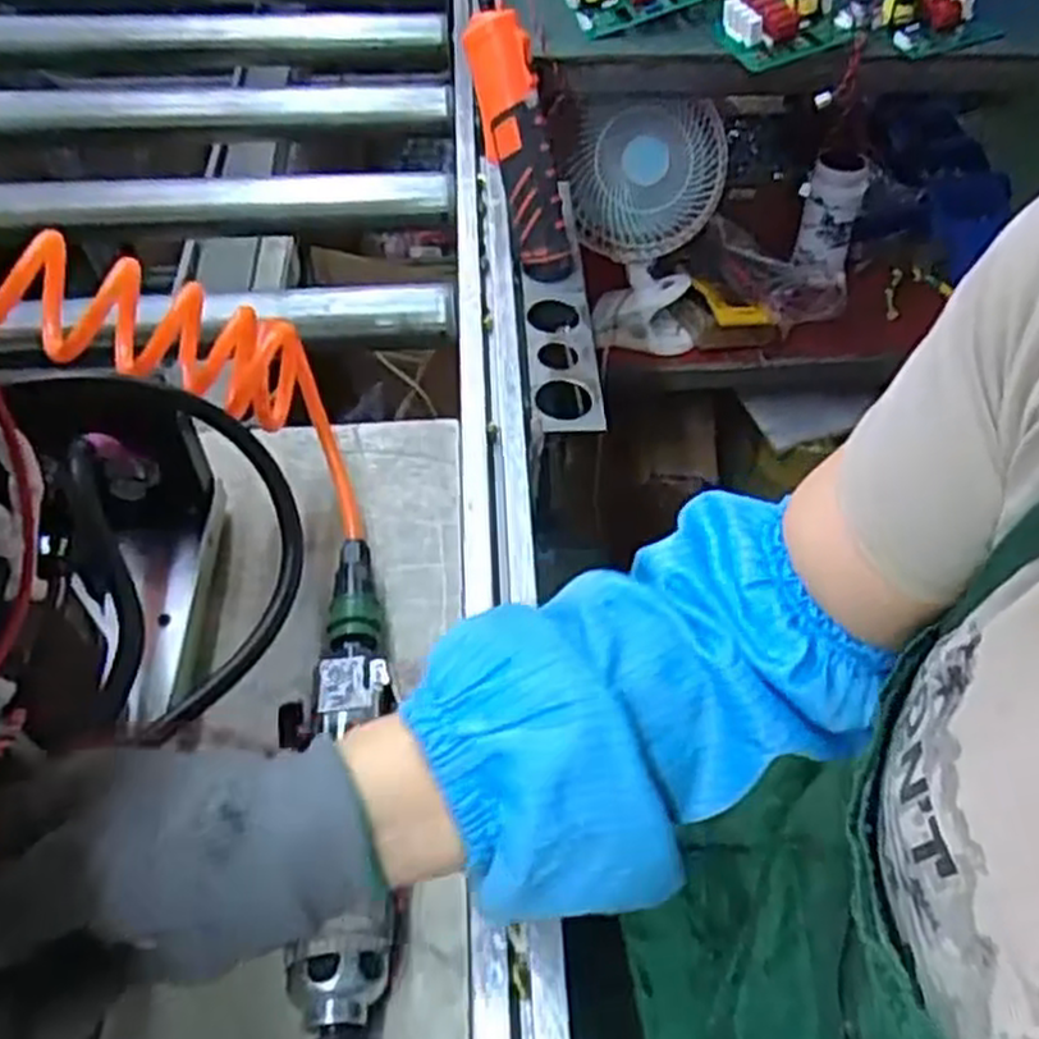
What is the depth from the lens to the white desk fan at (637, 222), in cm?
112.6
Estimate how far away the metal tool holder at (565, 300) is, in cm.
72.1
